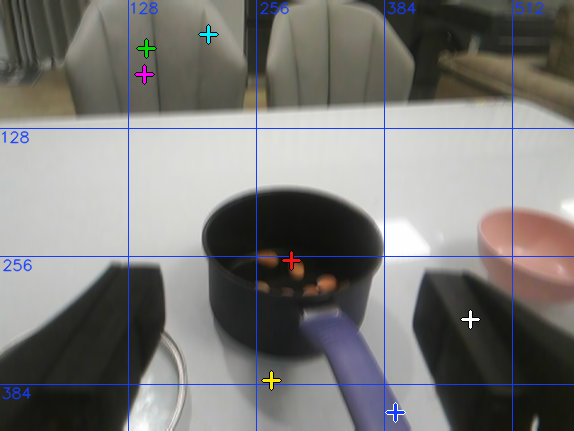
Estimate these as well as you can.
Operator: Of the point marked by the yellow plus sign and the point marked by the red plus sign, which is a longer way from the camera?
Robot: the point marked by the red plus sign
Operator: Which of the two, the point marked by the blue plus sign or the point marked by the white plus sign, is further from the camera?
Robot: the point marked by the blue plus sign
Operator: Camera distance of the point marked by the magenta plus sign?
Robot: 1272 millimeters
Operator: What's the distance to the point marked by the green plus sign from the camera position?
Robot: 1260 millimeters
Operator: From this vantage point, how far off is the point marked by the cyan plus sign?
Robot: 1257 millimeters
